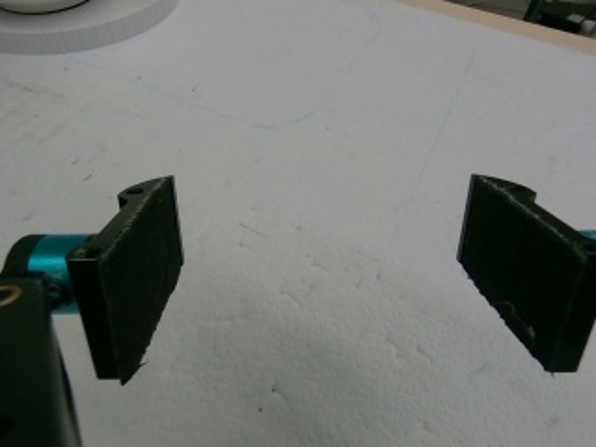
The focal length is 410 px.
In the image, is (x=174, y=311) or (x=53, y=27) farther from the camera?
(x=53, y=27)

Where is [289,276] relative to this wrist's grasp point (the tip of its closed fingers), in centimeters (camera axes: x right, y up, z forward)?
(-1.0, -1.6, 5.6)

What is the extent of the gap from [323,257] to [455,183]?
84mm

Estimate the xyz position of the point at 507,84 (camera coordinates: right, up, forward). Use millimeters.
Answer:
(137, 91, 267)

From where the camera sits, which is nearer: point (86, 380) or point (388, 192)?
point (86, 380)

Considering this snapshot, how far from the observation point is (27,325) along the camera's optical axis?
0.060 meters

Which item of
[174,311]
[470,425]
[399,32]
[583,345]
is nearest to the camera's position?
[583,345]

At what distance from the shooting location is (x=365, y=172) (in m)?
0.209

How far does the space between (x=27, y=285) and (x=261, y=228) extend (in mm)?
120

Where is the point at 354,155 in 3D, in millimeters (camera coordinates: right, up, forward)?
(30, 36, 217)

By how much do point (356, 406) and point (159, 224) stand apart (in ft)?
0.301

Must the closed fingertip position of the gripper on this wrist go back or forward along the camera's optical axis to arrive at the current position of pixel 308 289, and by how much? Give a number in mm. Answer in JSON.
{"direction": "forward", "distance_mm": 53}

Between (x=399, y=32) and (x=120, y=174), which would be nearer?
(x=120, y=174)

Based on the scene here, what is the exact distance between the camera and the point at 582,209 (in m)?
0.200

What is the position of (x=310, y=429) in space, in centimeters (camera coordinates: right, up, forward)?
(0.4, -6.8, 13.3)

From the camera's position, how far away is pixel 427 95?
10.01 inches

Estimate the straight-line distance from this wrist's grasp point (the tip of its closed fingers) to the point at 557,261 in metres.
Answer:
0.056

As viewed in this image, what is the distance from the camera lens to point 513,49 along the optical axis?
29.6 cm

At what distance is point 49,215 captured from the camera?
18.3 centimetres

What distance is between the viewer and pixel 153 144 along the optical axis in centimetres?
21.6

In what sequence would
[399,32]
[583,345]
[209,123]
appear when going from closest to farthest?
[583,345], [209,123], [399,32]

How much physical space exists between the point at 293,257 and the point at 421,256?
0.184 feet

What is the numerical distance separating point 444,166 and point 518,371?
107 millimetres

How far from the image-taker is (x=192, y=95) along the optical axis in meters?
0.244

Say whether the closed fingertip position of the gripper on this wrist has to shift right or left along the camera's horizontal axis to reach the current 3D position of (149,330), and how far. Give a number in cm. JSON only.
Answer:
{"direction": "left", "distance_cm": 3.9}

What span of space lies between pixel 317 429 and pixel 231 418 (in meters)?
0.029

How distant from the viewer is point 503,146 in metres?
0.228
